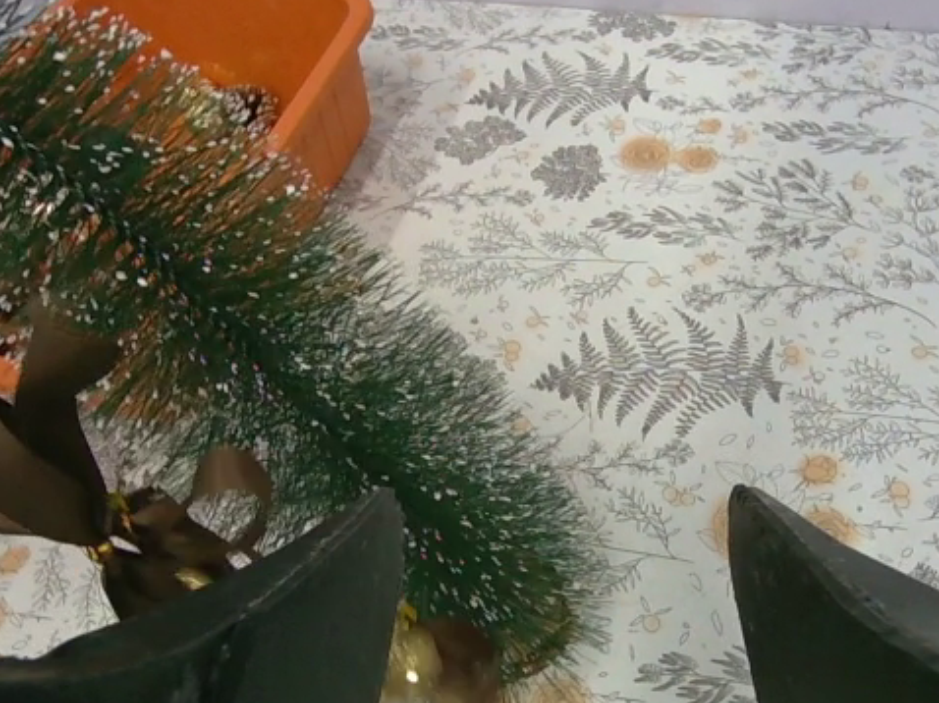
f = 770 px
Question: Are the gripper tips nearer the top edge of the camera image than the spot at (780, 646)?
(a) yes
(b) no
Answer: a

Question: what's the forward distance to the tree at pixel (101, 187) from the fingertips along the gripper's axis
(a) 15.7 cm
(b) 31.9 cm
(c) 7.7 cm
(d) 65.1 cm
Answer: c

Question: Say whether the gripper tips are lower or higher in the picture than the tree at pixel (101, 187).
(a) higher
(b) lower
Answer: b

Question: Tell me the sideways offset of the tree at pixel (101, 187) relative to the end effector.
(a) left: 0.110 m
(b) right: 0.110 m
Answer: a

